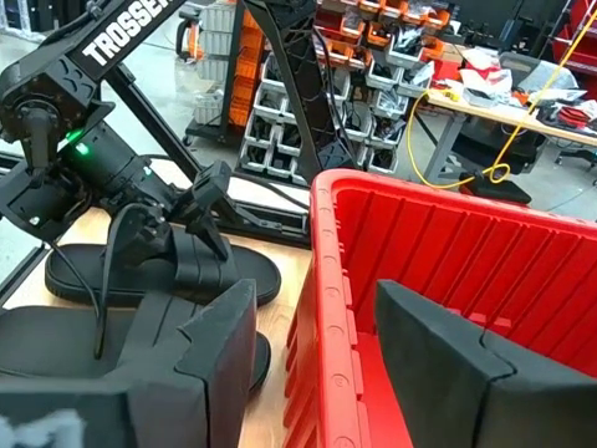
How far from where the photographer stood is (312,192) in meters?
0.359

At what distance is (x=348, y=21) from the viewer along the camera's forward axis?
1.969m

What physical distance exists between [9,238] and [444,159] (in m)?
2.363

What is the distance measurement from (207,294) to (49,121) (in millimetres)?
232

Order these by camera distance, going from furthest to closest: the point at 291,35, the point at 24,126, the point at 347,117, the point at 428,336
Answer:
the point at 347,117, the point at 291,35, the point at 24,126, the point at 428,336

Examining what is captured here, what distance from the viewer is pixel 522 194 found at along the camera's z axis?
7.803 feet

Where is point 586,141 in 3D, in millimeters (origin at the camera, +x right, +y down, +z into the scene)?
(1457, -419, 2112)

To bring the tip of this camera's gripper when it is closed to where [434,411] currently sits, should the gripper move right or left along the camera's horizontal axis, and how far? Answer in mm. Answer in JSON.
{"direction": "right", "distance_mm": 21}

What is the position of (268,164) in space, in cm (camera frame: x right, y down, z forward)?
(-17.5, -33.4, 227.9)

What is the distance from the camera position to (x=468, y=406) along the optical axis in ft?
0.211

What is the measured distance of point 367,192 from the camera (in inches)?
15.59

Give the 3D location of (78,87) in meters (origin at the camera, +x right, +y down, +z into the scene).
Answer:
(-0.189, -0.117, 0.334)

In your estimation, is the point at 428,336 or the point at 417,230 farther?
the point at 417,230

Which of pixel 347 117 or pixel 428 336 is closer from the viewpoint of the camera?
pixel 428 336

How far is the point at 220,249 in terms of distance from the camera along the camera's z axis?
475mm

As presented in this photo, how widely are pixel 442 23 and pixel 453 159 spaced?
995mm

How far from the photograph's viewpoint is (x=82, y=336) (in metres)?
0.383

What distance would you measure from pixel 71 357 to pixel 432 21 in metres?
2.022

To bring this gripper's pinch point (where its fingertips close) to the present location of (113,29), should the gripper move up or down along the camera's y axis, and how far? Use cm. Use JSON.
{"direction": "up", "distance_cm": 18.5}

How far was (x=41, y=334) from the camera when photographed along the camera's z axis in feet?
1.226

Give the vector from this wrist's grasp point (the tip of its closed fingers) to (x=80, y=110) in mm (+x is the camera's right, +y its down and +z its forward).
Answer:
(-195, -119, 231)

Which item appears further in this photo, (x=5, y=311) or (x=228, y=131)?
(x=228, y=131)

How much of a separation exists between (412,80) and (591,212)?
6.616 feet

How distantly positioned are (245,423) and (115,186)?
0.263 m

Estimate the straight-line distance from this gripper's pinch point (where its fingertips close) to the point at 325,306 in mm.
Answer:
133

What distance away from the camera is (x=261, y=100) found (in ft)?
7.094

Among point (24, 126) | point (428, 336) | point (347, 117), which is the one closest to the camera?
point (428, 336)
